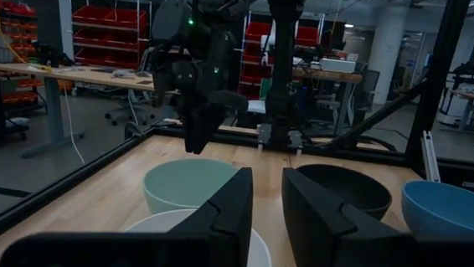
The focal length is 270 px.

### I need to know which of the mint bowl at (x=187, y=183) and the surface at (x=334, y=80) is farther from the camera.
The surface at (x=334, y=80).

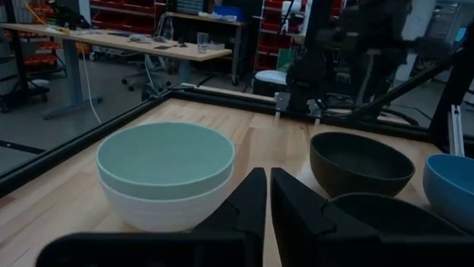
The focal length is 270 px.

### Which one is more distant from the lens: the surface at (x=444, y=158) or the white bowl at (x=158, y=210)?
The surface at (x=444, y=158).

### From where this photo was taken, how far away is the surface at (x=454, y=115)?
2.1 feet.

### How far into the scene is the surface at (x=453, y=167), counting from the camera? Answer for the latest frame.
1.4 feet.

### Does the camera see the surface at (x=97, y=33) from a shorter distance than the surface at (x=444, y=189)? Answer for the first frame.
No.

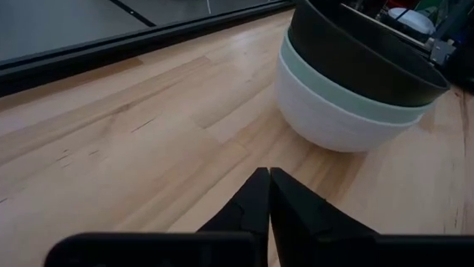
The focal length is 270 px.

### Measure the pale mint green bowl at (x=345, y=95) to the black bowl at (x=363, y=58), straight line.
0.1 feet.

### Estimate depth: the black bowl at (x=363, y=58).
0.6 feet.

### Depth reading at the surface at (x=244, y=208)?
0.2 feet.

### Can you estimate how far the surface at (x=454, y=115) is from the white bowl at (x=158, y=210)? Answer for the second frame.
2.4 feet.

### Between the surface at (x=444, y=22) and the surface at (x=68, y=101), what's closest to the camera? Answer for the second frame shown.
The surface at (x=68, y=101).

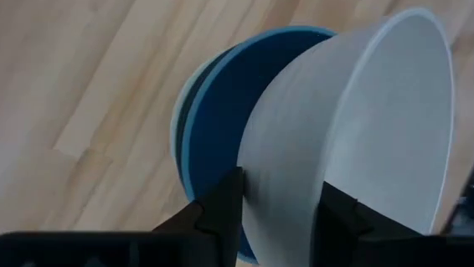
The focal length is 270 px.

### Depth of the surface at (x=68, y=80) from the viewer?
0.8 feet.

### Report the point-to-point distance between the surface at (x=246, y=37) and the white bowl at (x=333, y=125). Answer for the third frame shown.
0.9 feet.

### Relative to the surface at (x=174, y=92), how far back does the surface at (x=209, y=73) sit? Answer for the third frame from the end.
13.1 feet.

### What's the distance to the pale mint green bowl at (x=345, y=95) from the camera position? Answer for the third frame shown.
0.6 feet.

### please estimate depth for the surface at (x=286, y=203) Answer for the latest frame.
0.3 feet.

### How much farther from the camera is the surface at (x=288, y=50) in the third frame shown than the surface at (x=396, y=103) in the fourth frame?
0.3 feet.

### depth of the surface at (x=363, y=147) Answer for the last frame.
0.5 feet.

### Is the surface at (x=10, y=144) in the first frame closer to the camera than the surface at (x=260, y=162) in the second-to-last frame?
No.

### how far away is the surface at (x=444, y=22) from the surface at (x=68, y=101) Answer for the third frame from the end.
18.9 feet.

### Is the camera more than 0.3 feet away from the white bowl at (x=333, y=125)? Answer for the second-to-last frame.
Yes.

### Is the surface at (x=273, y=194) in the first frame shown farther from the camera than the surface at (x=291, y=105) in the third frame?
Yes.

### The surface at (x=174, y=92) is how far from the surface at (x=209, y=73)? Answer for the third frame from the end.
13.5 feet.

